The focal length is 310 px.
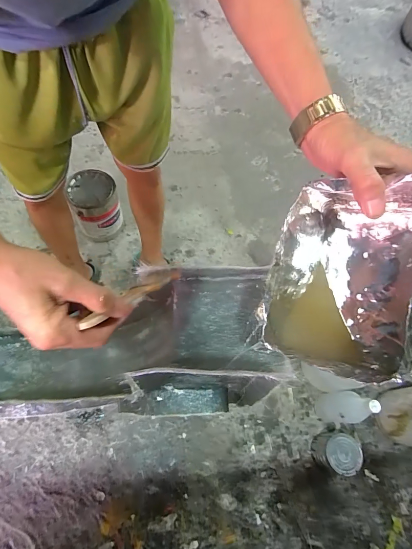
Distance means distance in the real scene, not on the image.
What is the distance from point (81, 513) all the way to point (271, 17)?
1.05 metres

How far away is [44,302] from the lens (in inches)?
9.85

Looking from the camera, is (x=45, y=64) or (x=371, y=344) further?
(x=45, y=64)

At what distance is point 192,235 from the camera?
1.20m

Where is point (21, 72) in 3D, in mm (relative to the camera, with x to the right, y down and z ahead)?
(-276, -303, 466)

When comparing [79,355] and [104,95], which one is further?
[79,355]

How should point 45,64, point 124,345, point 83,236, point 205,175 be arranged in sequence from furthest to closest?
point 205,175, point 83,236, point 124,345, point 45,64

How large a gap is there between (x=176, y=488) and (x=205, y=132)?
138.5 centimetres

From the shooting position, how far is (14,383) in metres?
0.68

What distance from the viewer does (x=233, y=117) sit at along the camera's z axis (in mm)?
1525

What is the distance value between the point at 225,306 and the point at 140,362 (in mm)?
272

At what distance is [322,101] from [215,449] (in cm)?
90.5

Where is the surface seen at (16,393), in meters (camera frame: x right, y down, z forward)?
(-0.401, 0.250, 0.669)

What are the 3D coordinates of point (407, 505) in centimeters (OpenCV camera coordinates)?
(56.3, 64.6, 88.4)

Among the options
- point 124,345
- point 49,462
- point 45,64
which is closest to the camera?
point 45,64

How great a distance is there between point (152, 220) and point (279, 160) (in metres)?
0.79

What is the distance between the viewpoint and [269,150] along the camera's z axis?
4.734 ft

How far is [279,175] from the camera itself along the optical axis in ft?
4.52

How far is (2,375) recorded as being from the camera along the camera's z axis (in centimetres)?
68.3

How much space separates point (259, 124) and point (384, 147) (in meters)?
1.38

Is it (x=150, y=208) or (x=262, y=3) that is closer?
(x=262, y=3)

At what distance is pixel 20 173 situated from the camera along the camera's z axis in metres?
0.62

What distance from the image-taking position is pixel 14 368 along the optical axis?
0.69 m
